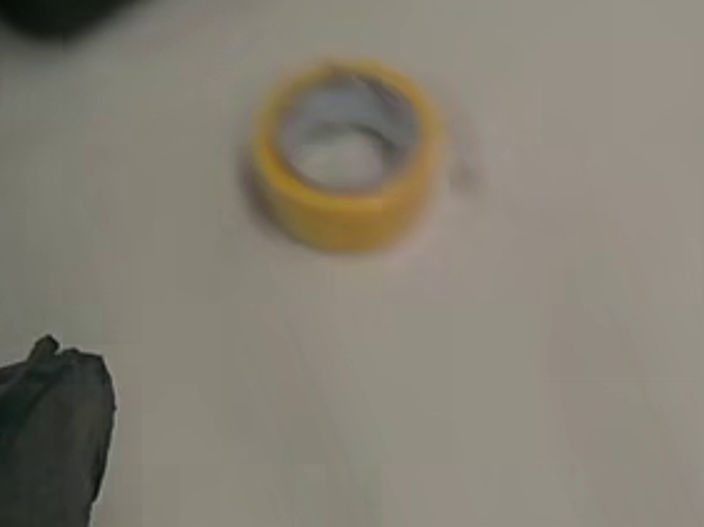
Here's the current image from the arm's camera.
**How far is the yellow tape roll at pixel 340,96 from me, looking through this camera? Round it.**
The camera's distance to the yellow tape roll at pixel 340,96 comes out to 25 centimeters.

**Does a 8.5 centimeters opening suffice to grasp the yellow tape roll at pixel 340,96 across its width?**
yes

